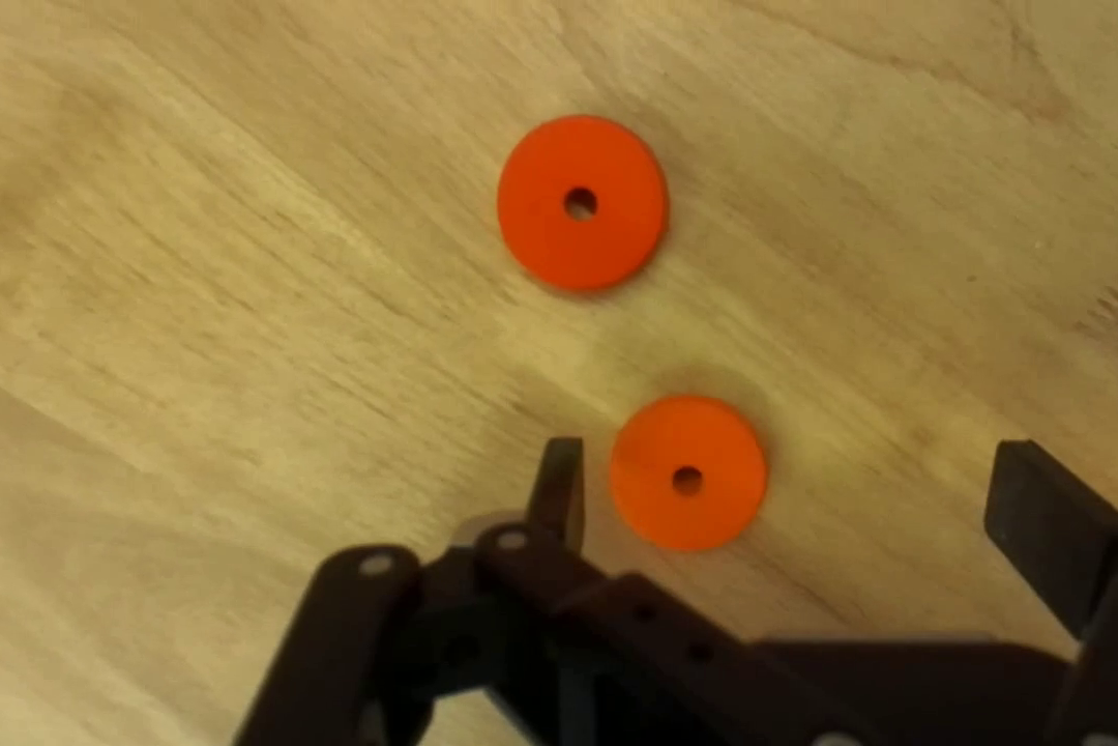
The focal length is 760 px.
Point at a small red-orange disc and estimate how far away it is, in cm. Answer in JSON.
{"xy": [582, 188], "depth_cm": 16.2}
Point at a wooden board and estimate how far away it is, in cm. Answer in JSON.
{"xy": [977, 260], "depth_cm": 17.2}
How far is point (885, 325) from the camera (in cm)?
17.5
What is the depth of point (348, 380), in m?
0.18
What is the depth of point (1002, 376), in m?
0.18
